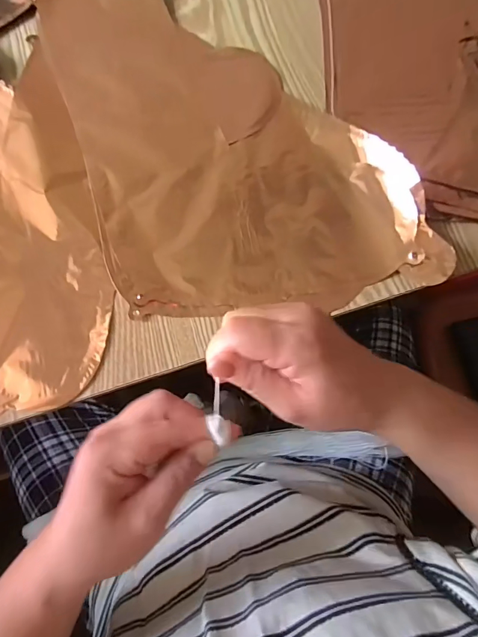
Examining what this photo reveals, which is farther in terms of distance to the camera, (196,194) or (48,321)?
(196,194)

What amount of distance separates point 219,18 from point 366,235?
0.897ft

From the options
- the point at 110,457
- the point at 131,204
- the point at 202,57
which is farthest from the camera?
the point at 202,57

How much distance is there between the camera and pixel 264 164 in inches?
14.77

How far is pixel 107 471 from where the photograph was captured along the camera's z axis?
0.712 feet

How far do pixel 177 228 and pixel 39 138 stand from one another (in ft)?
0.506

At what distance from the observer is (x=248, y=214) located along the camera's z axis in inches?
14.34

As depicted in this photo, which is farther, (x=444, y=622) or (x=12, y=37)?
(x=12, y=37)

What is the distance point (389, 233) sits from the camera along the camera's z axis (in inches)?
13.95

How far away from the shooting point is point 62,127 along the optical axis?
14.56 inches

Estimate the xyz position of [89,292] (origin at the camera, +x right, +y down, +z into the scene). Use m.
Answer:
(-0.128, -0.022, 0.338)

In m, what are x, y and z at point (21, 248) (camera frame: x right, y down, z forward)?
(-0.189, -0.060, 0.340)

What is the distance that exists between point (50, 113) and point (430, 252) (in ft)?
1.190

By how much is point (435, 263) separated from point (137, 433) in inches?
10.80

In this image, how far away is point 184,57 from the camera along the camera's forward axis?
0.400 m

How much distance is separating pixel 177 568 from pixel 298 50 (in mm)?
490

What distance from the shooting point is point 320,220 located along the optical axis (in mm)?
365

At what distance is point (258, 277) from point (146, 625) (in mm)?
278

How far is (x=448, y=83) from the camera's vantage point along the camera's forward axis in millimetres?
413

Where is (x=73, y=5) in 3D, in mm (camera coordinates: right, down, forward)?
(-169, -316, 400)

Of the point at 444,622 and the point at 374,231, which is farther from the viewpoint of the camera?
the point at 374,231

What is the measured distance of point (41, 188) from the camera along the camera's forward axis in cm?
35.1

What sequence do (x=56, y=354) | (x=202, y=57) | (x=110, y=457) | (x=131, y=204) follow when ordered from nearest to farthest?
(x=110, y=457)
(x=56, y=354)
(x=131, y=204)
(x=202, y=57)
